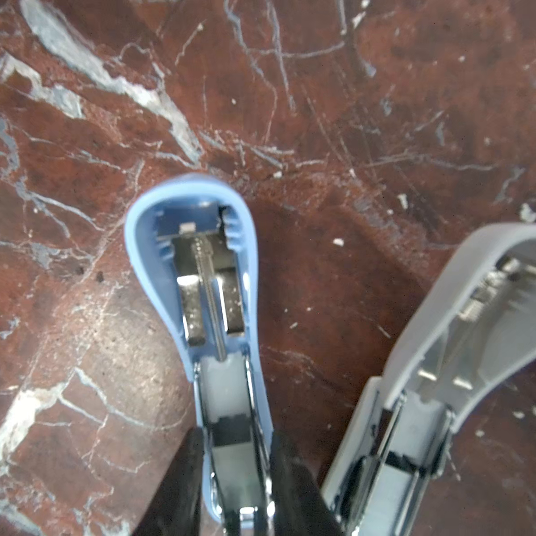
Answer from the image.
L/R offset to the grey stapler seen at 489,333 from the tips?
Right 2.8 inches
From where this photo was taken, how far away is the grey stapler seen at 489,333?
3.2 inches
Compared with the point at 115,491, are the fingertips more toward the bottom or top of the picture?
Top
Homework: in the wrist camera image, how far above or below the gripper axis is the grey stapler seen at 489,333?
Up 1.4 inches
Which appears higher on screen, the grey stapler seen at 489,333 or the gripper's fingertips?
The grey stapler seen at 489,333
